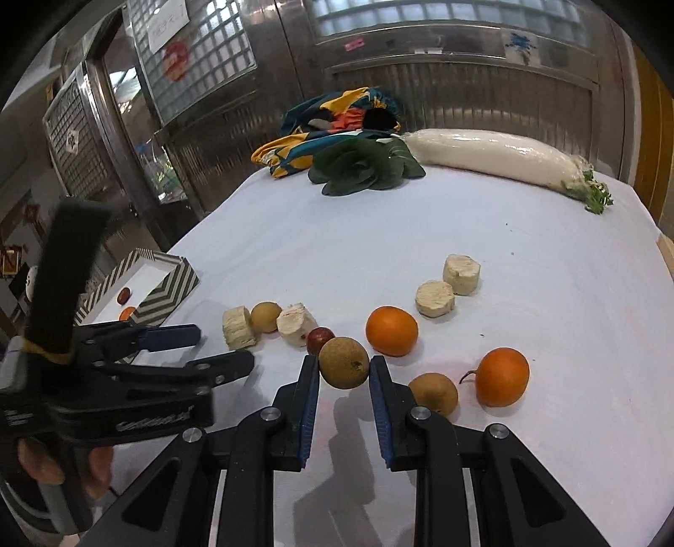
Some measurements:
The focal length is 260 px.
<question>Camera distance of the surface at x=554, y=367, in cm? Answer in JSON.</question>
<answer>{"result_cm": 12.1}</answer>
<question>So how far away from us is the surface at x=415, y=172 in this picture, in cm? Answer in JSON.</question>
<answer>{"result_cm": 33.4}</answer>
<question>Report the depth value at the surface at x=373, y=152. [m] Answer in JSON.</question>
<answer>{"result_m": 0.312}</answer>
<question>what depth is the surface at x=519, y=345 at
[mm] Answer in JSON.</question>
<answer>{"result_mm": 141}</answer>
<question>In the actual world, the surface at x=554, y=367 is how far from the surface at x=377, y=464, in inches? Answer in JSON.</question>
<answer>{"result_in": 5.0}</answer>
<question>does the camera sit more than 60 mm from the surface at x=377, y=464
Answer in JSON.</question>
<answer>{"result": true}</answer>
